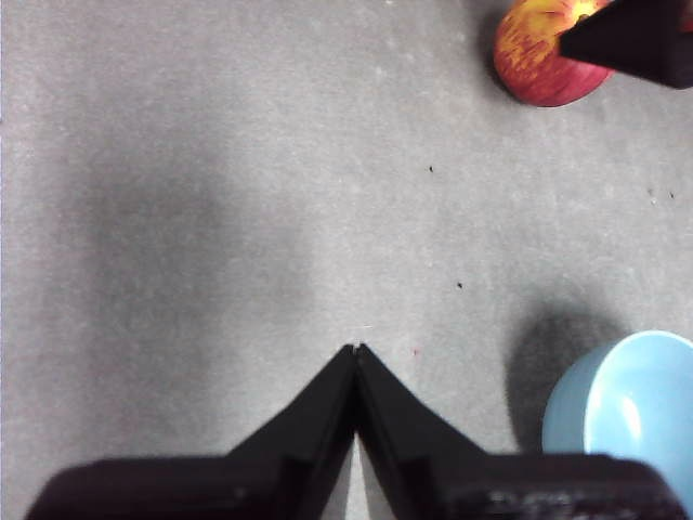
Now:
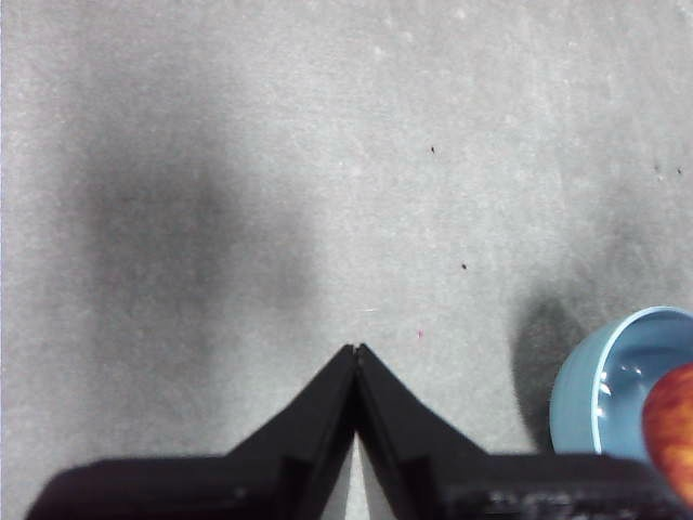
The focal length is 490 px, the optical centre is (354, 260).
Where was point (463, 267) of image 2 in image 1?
[459, 285]
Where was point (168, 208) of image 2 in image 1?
[168, 222]
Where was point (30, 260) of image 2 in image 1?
[29, 271]
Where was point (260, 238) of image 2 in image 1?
[259, 254]
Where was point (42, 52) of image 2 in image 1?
[48, 65]
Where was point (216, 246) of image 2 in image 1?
[214, 261]
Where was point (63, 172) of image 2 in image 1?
[65, 184]
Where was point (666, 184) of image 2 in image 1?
[659, 208]
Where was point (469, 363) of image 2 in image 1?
[463, 382]
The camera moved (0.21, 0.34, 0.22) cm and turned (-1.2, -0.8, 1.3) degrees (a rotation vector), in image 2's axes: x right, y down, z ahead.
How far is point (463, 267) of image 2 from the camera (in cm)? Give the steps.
In image 1: (459, 285)
Lens distortion: small
Corrected for the turn = (459, 285) rotated by (1.2, 0.8, -1.3) degrees = (467, 272)
Parallax in y = 272 - 267 = 5 px, too small to triangulate
Depth: about 27.9 cm
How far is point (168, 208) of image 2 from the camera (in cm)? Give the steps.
In image 1: (168, 222)
Lens distortion: small
Corrected for the turn = (168, 222) rotated by (1.2, 0.8, -1.3) degrees = (175, 216)
Parallax in y = 216 - 208 = 8 px, too small to triangulate
Depth: about 22.6 cm
